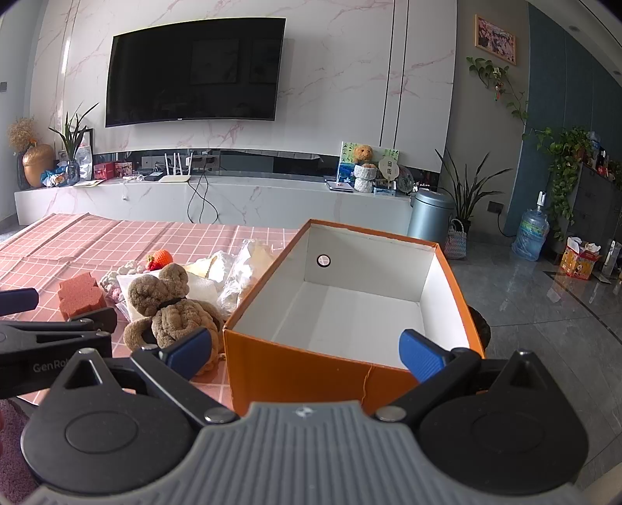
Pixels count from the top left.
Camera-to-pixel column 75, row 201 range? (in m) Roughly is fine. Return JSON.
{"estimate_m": 1.6}

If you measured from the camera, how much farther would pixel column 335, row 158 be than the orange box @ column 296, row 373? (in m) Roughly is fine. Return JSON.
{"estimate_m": 1.6}

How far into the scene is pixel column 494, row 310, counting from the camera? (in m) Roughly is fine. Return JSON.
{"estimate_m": 1.2}

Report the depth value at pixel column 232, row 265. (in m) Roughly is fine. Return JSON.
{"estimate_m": 0.5}

